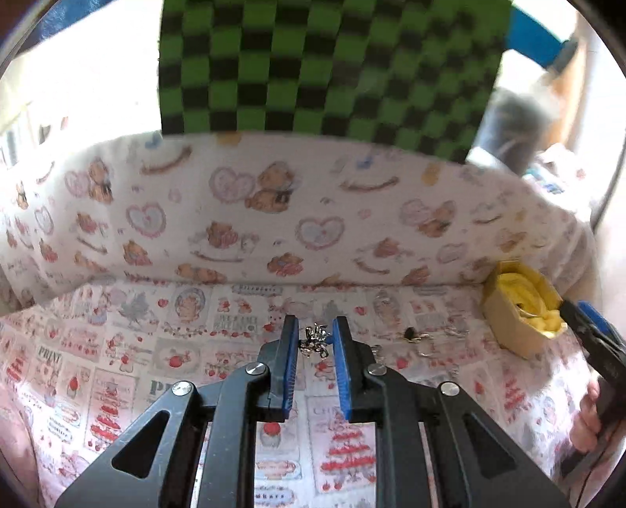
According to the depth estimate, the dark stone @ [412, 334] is 19.4 cm from the camera.
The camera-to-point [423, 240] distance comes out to 19.6 cm.
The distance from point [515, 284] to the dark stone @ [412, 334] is 18.4 cm.
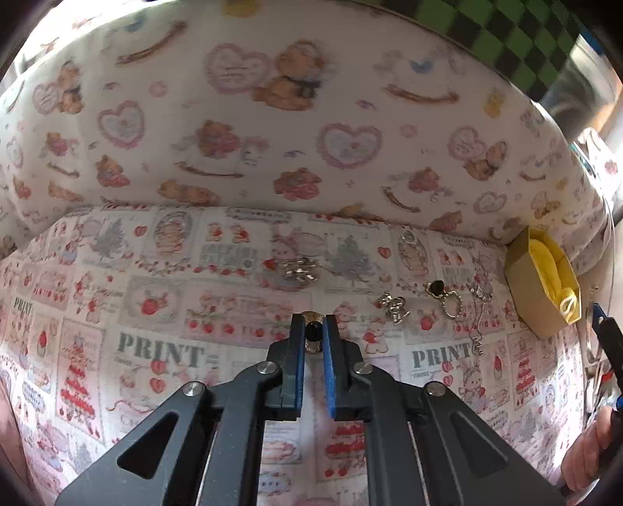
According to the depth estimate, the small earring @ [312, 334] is 11.9 cm from the camera.
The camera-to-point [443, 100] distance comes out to 8.8 cm.
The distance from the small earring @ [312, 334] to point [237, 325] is 4.0 cm.
